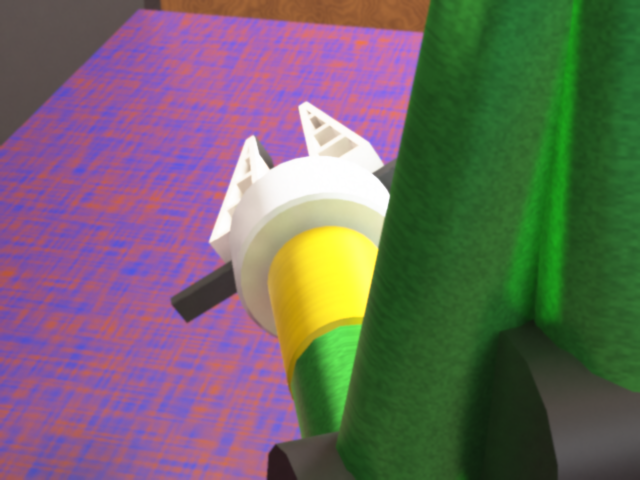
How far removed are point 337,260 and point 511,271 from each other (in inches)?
5.89

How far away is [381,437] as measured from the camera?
0.316 metres

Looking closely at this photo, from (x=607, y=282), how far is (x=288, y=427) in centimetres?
33.0

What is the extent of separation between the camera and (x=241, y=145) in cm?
84.5

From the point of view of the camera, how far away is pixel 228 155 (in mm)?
833

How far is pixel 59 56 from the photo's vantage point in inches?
36.24

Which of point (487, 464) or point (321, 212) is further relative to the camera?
point (321, 212)

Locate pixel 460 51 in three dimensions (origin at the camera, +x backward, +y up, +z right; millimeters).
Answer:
(-270, 40, 30)

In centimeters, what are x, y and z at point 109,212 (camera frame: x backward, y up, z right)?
(-76.5, 1.7, -12.7)

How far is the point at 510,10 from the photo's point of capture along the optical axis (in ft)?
0.857

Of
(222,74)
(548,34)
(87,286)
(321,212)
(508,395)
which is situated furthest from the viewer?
(222,74)

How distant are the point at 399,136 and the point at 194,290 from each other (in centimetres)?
37.9

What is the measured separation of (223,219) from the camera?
0.517 meters

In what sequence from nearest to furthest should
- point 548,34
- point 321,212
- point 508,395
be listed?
1. point 548,34
2. point 508,395
3. point 321,212

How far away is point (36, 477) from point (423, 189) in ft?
1.082

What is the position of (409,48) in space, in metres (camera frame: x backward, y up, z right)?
(-0.996, 0.151, 0.071)

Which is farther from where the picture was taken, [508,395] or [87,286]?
[87,286]

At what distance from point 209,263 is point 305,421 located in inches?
13.41

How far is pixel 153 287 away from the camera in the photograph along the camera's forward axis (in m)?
0.692

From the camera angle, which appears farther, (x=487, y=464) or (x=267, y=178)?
(x=267, y=178)

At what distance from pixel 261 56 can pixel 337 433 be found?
66.5 centimetres

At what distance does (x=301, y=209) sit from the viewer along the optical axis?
1.497 ft

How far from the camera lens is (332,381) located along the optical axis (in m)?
0.379
